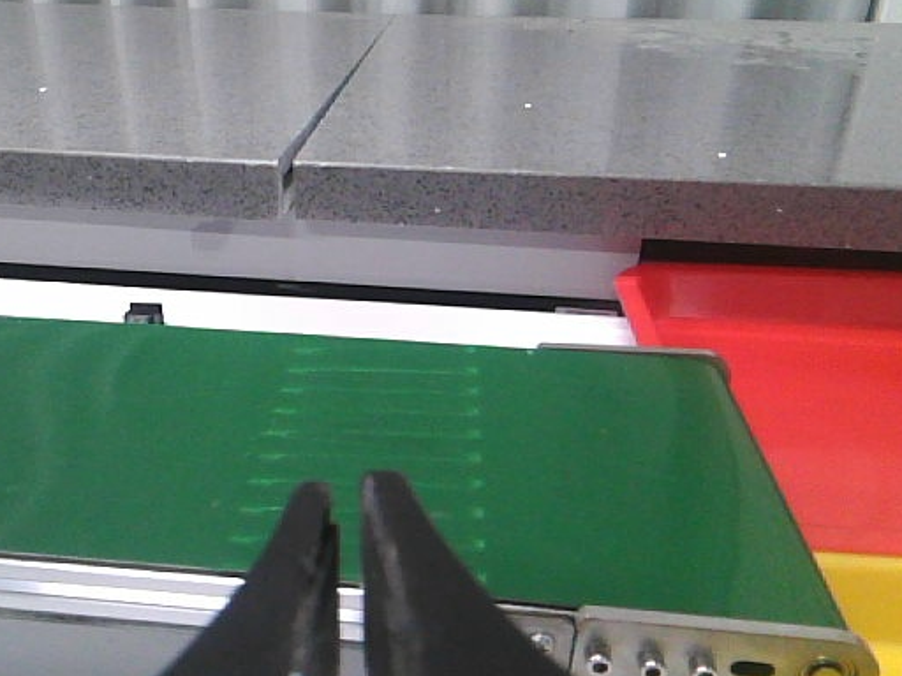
What would it take, sideways and vertically, for the arm to point at the yellow tray seen at (x=867, y=583)? Answer: right: 18.9 cm, then down: 13.7 cm
How much farther forward along the gripper's axis is the yellow tray seen at (x=867, y=583) than the fingertips? Answer: about 16.8 cm
